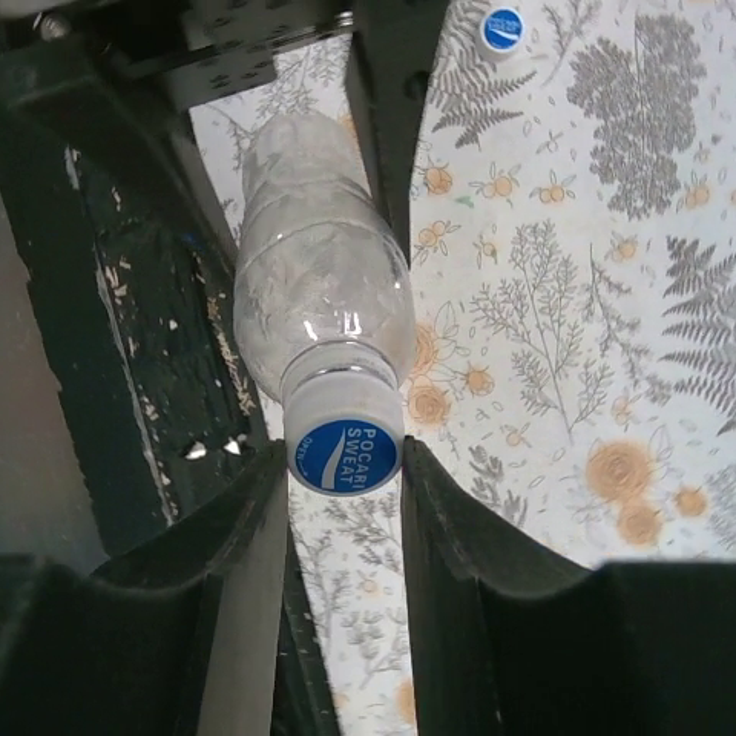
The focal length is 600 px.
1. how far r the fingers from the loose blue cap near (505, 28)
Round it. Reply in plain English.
Straight-line range from the fingertips to the loose blue cap near (505, 28): 14 in.
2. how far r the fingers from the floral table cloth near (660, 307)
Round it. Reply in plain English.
Straight-line range from the fingertips to the floral table cloth near (660, 307): 13 in.
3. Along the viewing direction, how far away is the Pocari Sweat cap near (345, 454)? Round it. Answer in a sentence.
The Pocari Sweat cap near (345, 454) appears at a camera distance of 6 in.
